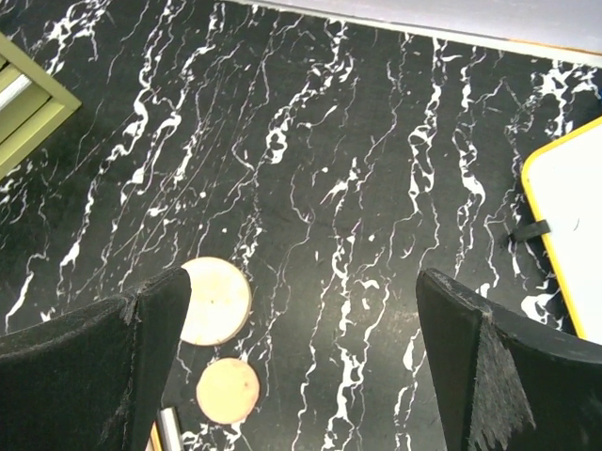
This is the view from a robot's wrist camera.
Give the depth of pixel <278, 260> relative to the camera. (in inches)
16.7
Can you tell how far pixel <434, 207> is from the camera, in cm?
42.0
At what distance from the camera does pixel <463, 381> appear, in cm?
10.0
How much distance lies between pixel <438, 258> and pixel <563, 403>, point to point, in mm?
362
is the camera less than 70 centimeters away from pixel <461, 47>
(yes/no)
yes
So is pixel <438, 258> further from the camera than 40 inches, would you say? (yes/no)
no
